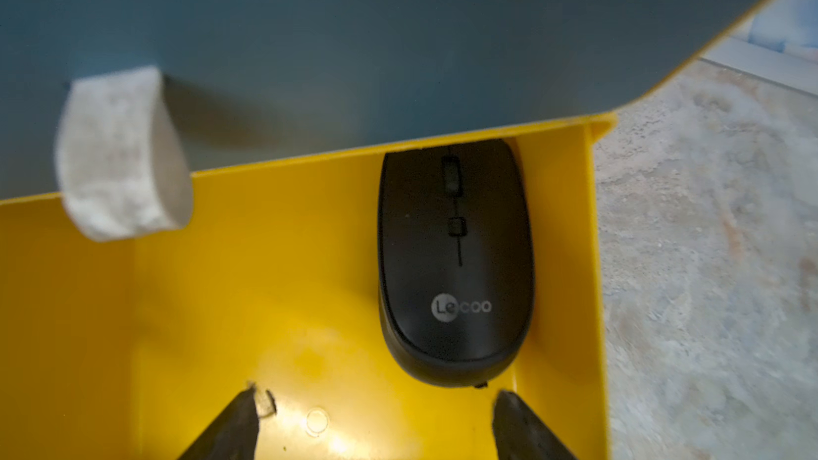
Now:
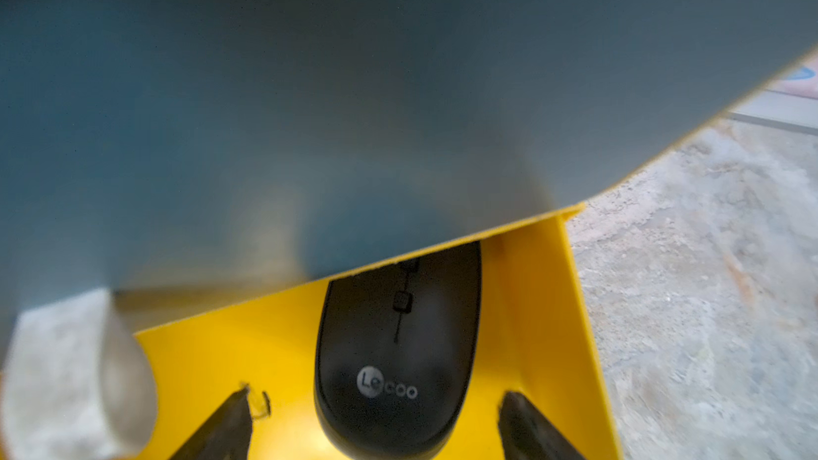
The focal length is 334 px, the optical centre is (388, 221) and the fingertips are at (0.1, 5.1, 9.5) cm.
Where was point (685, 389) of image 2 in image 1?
[658, 327]
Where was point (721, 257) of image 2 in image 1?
[718, 212]
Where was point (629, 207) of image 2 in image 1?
[638, 154]
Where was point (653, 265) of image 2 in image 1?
[651, 212]
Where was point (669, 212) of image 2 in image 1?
[676, 164]
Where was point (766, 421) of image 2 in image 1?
[728, 363]
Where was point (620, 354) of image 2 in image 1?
[604, 290]
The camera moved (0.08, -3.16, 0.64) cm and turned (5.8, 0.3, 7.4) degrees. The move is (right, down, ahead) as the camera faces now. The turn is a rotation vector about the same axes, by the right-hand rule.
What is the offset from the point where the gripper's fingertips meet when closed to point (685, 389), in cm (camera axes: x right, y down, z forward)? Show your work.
Same point in image 1: (658, 327)
Lens distortion: small
Without the rotation = (658, 327) rotated by (-5.8, -0.3, -7.4) degrees = (678, 328)
Disparity in y = 328 - 389 = -61 px
Pixels from centre = 328 - 221 = 107 px
Depth = (focal length * move down - pixels from centre * move ahead) / disparity = (334 * (-3.16) - 107 * 0.64) / (-61) = (-1055.44 - 68.48) / (-61) = -1123.92 / (-61) = 18.4 cm
Right of the camera ~ 16.5 cm
Down from the camera ~ 8.7 cm
Offset = (right, down, depth) - fingertips = (16.5, 8.7, 18.4) - (0.1, 5.1, 9.5) = (16.4, 3.6, 8.9) cm
Is that point where the fingertips would close? no
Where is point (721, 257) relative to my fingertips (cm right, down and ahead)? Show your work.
Same point in image 1: (718, 212)
Lens distortion: small
Without the rotation = (718, 212) rotated by (-5.8, -0.3, -7.4) degrees = (712, 204)
Disparity in y = 204 - 257 = -53 px
Pixels from centre = 204 - 221 = -17 px
Depth = (focal length * move down - pixels from centre * move ahead) / disparity = (334 * (-3.16) - (-17) * 0.64) / (-53) = (-1055.44 - (-10.88)) / (-53) = -1044.56 / (-53) = 19.7 cm
Right of the camera ~ 19.8 cm
Down from the camera ~ 2.0 cm
Offset = (right, down, depth) - fingertips = (19.8, 2.0, 19.7) - (0.1, 5.1, 9.5) = (19.7, -3.1, 10.2) cm
Is that point where the fingertips would close? no
